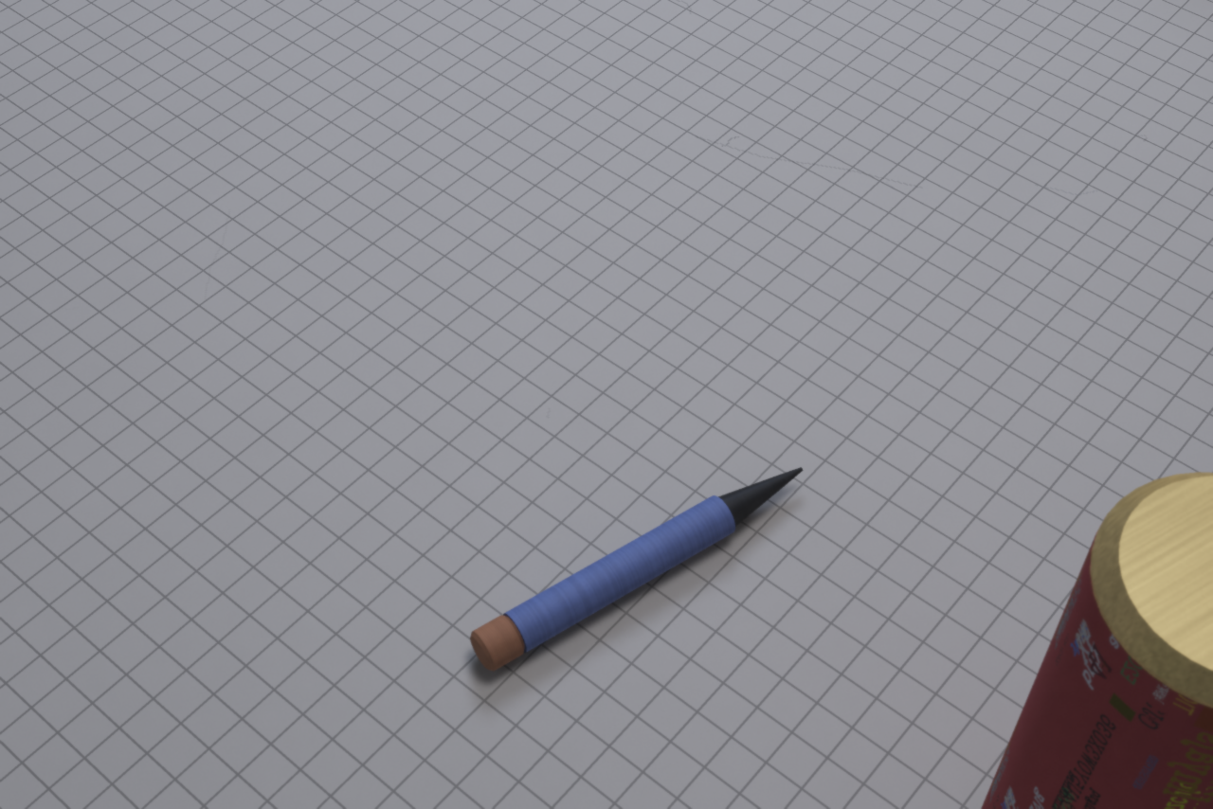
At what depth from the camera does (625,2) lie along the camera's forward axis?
614 millimetres

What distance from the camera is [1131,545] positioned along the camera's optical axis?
0.941 ft

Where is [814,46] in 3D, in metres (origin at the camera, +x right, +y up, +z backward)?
(0.080, 0.137, -0.595)

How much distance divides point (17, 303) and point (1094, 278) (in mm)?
356

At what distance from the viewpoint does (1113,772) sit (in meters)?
0.301

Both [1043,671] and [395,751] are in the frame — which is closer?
[1043,671]

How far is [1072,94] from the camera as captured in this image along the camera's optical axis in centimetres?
57.7

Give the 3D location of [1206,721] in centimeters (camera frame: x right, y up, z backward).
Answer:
(10.6, -5.6, -27.4)

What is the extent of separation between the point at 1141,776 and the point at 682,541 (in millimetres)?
165

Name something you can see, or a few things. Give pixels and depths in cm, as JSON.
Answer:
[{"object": "marker", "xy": [619, 573], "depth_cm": 42.9}]

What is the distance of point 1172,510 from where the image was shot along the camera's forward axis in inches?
11.48

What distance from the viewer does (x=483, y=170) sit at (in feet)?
1.809

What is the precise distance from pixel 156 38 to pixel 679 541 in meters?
0.311

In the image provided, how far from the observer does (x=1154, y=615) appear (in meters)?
0.277

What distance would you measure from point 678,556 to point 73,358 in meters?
0.207

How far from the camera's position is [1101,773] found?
30.4 centimetres

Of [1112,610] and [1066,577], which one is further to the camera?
[1066,577]

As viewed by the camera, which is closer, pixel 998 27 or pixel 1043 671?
pixel 1043 671
